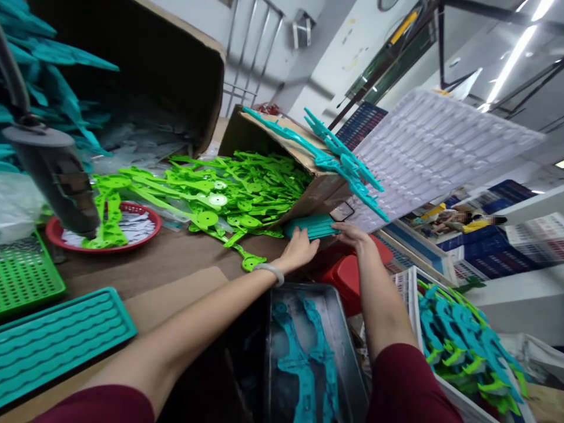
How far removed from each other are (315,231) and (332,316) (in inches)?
18.76

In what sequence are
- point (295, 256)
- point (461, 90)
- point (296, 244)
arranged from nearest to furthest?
point (295, 256) → point (296, 244) → point (461, 90)

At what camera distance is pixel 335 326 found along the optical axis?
24.97 inches

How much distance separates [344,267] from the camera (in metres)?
0.897

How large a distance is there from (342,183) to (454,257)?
115.26 inches

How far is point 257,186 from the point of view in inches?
22.58

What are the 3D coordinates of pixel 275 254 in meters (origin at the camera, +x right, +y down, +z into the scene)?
(-0.017, 0.154, 0.494)

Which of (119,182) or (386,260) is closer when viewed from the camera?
(119,182)

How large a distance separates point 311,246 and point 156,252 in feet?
1.035

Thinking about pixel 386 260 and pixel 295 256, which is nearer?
pixel 295 256

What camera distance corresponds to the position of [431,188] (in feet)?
1.739

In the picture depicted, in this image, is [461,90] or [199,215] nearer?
[199,215]

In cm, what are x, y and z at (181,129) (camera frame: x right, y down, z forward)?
(-31.7, -34.7, 60.8)

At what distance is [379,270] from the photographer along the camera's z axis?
40.1 cm

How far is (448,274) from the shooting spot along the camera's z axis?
1683 mm

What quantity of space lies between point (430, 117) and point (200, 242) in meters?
0.765

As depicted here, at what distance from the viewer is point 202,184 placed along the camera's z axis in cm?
47.6

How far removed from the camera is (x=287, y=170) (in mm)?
624

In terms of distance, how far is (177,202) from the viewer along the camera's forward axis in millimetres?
455

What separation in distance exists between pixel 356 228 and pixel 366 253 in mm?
92

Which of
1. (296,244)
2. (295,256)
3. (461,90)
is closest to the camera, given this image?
(295,256)

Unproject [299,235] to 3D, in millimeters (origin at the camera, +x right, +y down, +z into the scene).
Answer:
(45, 77, 447)

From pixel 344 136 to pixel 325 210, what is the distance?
1575 millimetres
